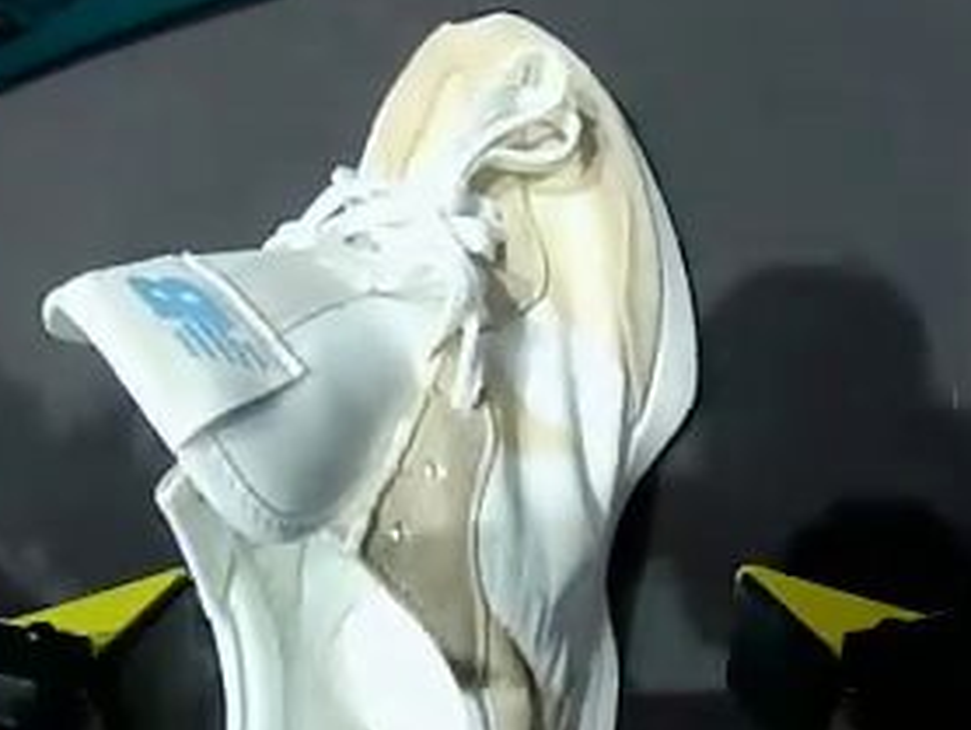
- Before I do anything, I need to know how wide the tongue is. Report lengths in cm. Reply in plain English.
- 5.6 cm
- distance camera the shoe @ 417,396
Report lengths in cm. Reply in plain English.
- Somewhere near 15.3 cm.
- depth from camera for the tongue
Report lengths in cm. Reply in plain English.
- 12.5 cm.
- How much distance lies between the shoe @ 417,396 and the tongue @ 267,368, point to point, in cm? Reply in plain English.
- Somewhere around 3.8 cm.
